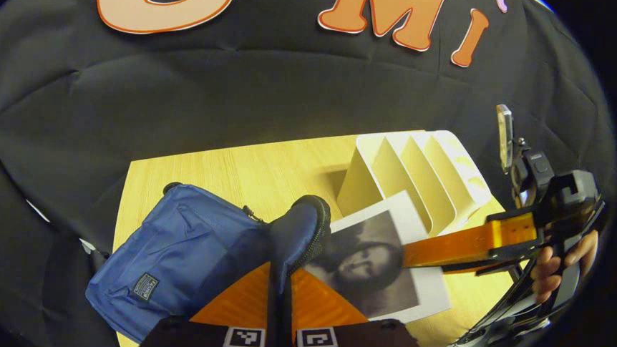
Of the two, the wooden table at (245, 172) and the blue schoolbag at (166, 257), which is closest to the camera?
The blue schoolbag.
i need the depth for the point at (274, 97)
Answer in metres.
0.515 m.
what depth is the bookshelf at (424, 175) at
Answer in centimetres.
45.0 cm.
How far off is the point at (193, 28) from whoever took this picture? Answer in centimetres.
30.2 cm.
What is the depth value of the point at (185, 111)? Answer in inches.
18.1 in.
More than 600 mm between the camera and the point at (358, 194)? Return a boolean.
False
